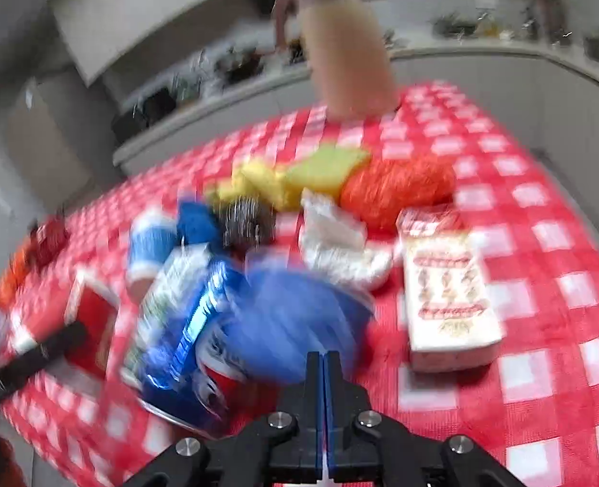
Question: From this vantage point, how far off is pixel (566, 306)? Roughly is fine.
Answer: Around 14 cm

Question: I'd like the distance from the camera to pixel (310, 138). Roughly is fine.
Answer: Around 45 cm

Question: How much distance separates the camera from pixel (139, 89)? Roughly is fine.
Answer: Around 200 cm

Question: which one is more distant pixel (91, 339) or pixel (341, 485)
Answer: Pixel (91, 339)

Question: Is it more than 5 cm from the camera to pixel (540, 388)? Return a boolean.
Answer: True

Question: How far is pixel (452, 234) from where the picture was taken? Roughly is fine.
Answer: Around 18 cm

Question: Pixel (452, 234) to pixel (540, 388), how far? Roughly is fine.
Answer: Around 12 cm

